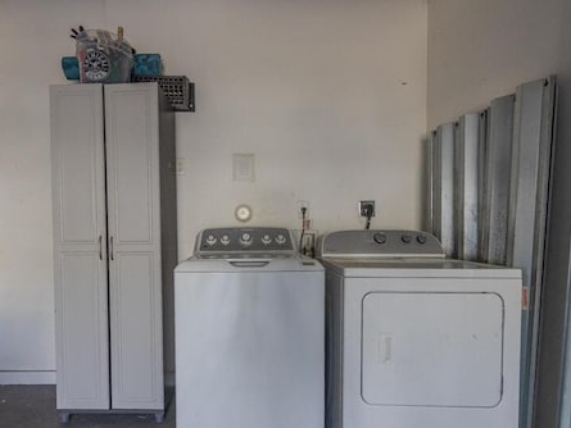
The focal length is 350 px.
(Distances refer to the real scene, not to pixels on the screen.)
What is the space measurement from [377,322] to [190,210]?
56.1 inches

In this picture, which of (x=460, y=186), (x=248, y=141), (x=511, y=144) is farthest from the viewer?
(x=248, y=141)

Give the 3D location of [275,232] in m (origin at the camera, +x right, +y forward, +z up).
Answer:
(-0.08, 2.15, -0.12)

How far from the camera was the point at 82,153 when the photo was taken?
1.80 metres

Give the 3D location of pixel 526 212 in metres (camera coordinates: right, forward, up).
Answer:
(0.98, 1.57, 0.00)

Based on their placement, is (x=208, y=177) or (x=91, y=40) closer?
(x=91, y=40)

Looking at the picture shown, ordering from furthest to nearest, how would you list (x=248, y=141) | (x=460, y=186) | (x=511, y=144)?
1. (x=248, y=141)
2. (x=460, y=186)
3. (x=511, y=144)

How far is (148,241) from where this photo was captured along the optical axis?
183cm

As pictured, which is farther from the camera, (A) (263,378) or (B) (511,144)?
(B) (511,144)

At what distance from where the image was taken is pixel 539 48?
1664 mm

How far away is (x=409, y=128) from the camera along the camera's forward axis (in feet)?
8.41

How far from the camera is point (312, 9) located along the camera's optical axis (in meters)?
2.49

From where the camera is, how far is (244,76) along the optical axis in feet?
7.87

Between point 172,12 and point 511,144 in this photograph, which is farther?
point 172,12

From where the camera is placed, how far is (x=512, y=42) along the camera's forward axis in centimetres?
181

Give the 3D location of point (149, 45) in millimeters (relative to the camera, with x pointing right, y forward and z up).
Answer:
(-929, 2299, 1131)

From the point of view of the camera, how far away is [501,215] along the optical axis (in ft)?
5.74

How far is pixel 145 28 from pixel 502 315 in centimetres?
258

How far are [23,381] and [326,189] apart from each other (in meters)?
2.51

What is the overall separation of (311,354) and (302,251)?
990mm

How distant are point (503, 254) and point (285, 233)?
109 cm

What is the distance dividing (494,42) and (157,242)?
2012mm

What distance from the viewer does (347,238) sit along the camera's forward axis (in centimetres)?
206
